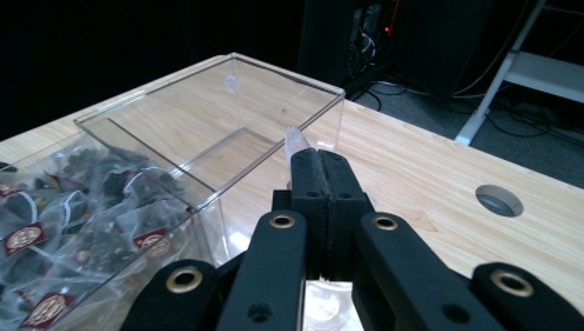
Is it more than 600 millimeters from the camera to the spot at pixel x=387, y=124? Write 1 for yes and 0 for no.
0
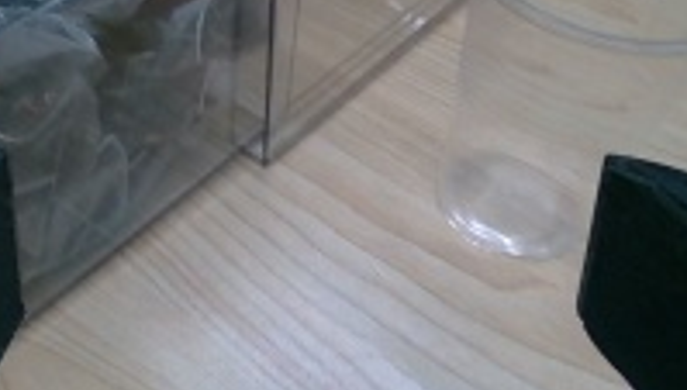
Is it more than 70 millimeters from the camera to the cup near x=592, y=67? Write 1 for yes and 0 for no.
1
